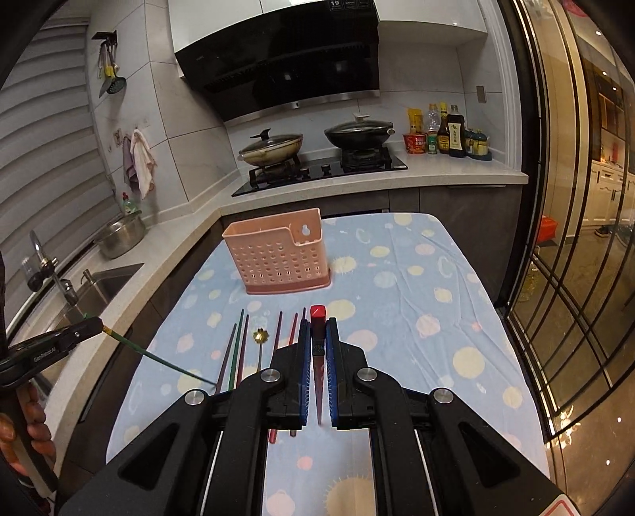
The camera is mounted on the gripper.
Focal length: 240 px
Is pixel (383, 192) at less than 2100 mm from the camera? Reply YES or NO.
YES.
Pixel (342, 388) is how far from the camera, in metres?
0.069 m from the camera.
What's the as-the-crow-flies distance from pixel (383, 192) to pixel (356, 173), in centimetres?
About 14.3 cm apart.
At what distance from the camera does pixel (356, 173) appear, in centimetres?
Roughly 91.5 cm.
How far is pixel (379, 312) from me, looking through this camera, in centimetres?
That's 40.9 cm.
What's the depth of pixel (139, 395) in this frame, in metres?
0.320 m, roughly.
